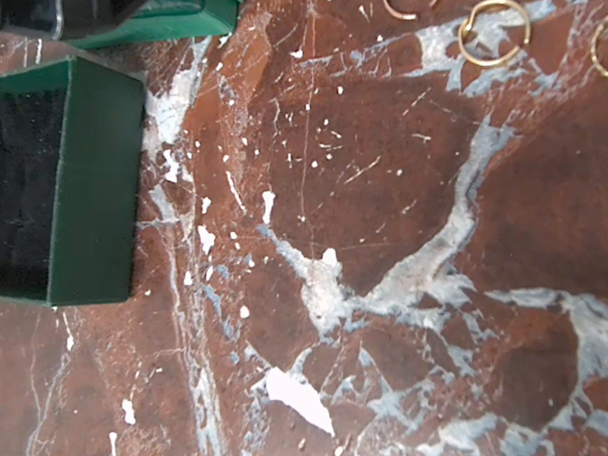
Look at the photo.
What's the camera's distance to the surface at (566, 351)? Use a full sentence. The surface at (566, 351) sits 13.7 cm from the camera.
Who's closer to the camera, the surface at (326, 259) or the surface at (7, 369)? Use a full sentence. The nearer to the camera, of the surface at (326, 259) and the surface at (7, 369), is the surface at (326, 259).
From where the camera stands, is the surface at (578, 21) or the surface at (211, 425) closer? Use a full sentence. Comparing how far the surface at (578, 21) and the surface at (211, 425) are from the camera, the nearer is the surface at (578, 21).
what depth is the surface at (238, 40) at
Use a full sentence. Looking through the camera, the surface at (238, 40) is about 20.0 cm away.
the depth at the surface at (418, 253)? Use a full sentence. From the lens, the surface at (418, 253) is about 15.9 cm away.
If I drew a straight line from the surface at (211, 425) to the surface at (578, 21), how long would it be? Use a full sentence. As the crow flies, the surface at (211, 425) to the surface at (578, 21) is 16.5 cm.
